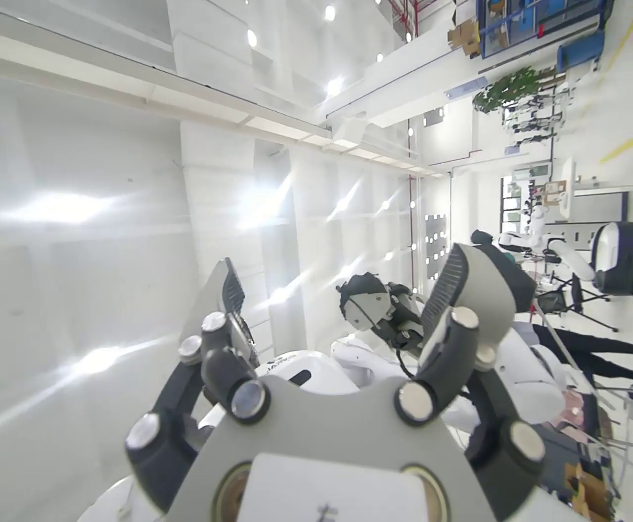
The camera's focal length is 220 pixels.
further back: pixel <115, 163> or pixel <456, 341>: pixel <115, 163>
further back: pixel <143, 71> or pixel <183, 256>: pixel <183, 256>
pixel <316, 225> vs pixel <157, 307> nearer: pixel <157, 307>
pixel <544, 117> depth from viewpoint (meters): 4.40
